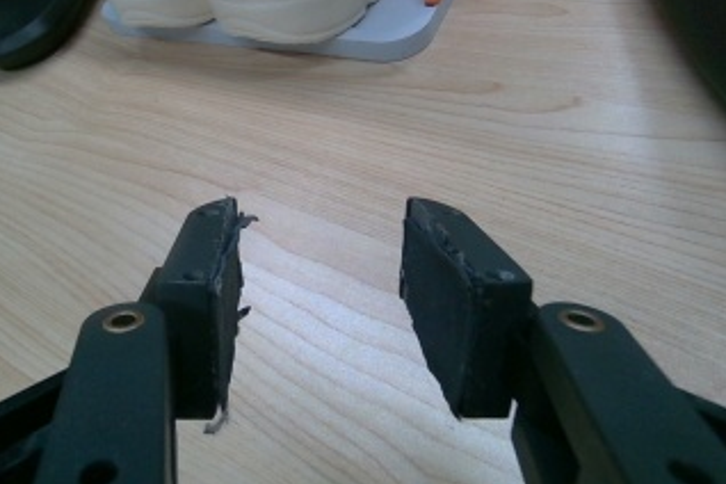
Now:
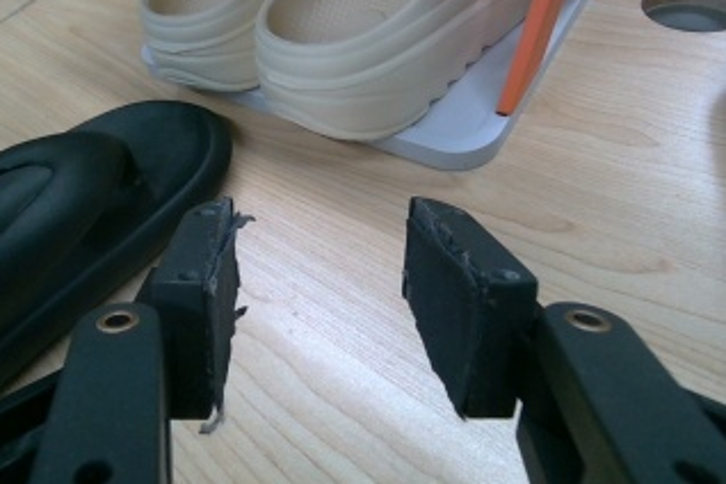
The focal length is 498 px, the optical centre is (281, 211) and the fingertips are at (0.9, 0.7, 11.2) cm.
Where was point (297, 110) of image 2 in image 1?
[246, 21]
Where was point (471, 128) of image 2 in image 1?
[404, 21]
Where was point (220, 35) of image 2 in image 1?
out of view
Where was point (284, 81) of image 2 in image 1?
out of view
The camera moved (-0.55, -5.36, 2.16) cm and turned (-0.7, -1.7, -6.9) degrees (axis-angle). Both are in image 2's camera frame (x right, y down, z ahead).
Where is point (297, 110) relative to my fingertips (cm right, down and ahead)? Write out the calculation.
Same point in image 1: (246, 21)
Lens distortion: small
With the camera's turn undone = (246, 21) rotated by (0.7, 1.7, 6.9) degrees = (284, 12)
Shift in y = 12 − 110 = -98 px
Pixels from centre = 12 − 211 = -199 px
Depth = (focal length × move down − pixels from centre × move ahead) ÷ shift = (498 × (-5.36) − (-199) × 2.16) ÷ (-98) = (-2669.28 − (-429.84)) ÷ (-98) = -2239.44 ÷ (-98) = 22.9 cm
Right of the camera = (x − centre x) × depth ÷ focal length = (297 − 281) × 22.9 ÷ 498 = 0.7 cm
Down from the camera = (y − centre y) × depth ÷ focal length = (110 − 211) × 22.9 ÷ 498 = -4.6 cm
Offset = (right, down, depth) − fingertips = (0.7, -4.6, 22.9) − (0.9, 0.7, 11.2) = (-0.2, -5.3, 11.7) cm
Would closing now pinch that exact spot? no
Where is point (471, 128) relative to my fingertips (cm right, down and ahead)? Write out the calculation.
Same point in image 1: (404, 21)
Lens distortion: small
With the camera's turn undone = (404, 21) rotated by (0.7, 1.7, 6.9) degrees = (443, 30)
Shift in y = 30 − 128 = -98 px
Pixels from centre = 30 − 211 = -181 px
Depth = (focal length × move down − pixels from centre × move ahead) ÷ shift = (498 × (-5.36) − (-181) × 2.16) ÷ (-98) = (-2669.28 − (-390.96)) ÷ (-98) = -2278.32 ÷ (-98) = 23.2 cm
Right of the camera = (x − centre x) × depth ÷ focal length = (471 − 281) × 23.2 ÷ 498 = 8.9 cm
Down from the camera = (y − centre y) × depth ÷ focal length = (128 − 211) × 23.2 ÷ 498 = -3.9 cm
Offset = (right, down, depth) − fingertips = (8.9, -3.9, 23.2) − (0.9, 0.7, 11.2) = (8.0, -4.6, 12.0) cm
Would closing now pinch that exact spot? no
